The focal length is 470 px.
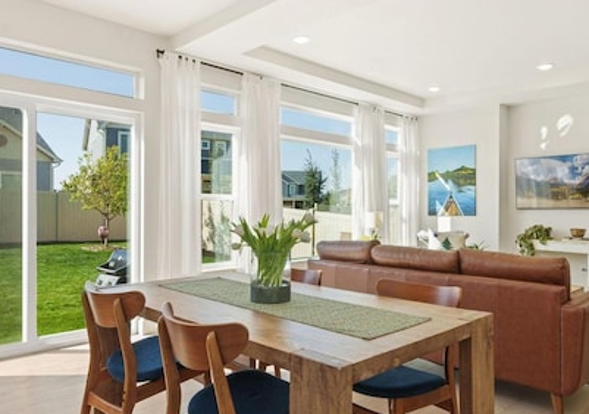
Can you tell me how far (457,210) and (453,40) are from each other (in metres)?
2.54

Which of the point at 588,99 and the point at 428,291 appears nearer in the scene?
the point at 428,291

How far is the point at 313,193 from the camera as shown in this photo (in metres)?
6.15

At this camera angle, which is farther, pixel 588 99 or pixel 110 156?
pixel 588 99

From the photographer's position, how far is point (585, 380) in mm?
2478

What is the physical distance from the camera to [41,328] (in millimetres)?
3948

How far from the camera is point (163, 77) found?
4407 millimetres

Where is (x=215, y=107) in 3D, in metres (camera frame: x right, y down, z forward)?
(-0.82, -1.03, 4.94)

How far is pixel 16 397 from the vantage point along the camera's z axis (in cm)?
288

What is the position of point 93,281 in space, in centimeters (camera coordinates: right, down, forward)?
(-185, 69, 435)

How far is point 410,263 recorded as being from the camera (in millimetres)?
3182

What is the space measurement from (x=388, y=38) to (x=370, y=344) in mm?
3766

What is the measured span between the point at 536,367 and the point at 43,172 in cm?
385

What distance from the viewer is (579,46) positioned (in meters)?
4.62

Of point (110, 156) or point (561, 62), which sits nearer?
point (110, 156)

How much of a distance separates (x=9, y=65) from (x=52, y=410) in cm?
258

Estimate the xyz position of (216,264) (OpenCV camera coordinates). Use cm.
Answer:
(-81, 61, 490)

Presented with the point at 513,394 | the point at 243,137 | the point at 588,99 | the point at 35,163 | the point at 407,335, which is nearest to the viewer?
the point at 407,335

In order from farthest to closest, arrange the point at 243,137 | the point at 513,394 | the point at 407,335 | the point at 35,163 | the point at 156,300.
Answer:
1. the point at 243,137
2. the point at 35,163
3. the point at 513,394
4. the point at 156,300
5. the point at 407,335

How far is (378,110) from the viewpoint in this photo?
6678 mm

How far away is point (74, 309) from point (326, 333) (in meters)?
3.32

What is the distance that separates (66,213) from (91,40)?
4.81 ft

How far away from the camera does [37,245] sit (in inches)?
152
